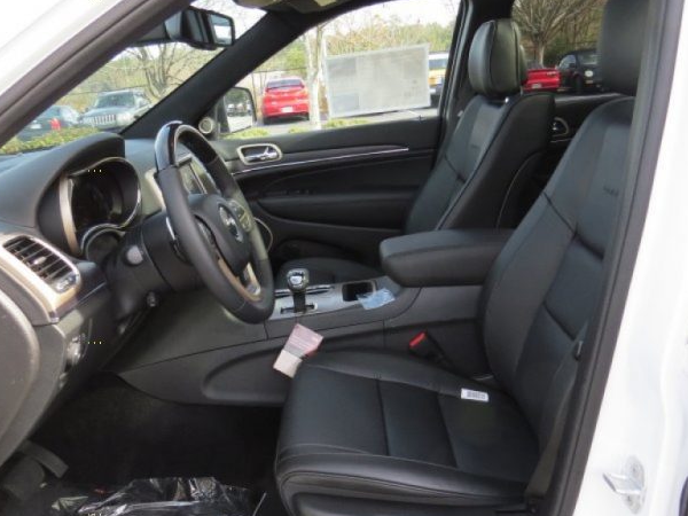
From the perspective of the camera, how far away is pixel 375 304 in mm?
1814

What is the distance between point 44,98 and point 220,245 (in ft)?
1.86

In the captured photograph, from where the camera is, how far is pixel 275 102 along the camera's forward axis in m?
2.88

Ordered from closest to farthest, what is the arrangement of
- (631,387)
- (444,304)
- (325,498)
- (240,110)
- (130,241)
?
(631,387) → (325,498) → (130,241) → (444,304) → (240,110)

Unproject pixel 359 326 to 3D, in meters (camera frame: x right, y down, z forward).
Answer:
(0.04, 0.18, 1.79)

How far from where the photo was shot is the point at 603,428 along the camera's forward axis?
0.87 metres

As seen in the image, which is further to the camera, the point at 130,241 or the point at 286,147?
the point at 286,147

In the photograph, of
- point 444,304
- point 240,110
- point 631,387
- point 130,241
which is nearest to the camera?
point 631,387

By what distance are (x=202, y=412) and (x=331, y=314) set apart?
1.54 feet

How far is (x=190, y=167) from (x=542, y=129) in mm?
1126

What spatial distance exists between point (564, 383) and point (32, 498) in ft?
4.19

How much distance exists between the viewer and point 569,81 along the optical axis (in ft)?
9.46

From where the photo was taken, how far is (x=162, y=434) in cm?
184

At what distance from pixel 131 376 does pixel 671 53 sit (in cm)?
146

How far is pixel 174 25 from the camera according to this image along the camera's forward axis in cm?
229

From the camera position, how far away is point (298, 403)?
1.42 metres

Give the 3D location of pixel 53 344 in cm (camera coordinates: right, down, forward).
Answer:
(-49, 15, 110)

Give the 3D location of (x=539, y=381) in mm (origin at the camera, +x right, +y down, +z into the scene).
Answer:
(403, 255, 1387)

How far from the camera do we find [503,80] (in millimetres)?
2323

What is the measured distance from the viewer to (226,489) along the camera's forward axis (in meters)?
1.76

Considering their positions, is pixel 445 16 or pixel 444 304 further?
pixel 445 16

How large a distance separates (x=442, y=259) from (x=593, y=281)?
0.53 m

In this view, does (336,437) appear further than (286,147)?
No
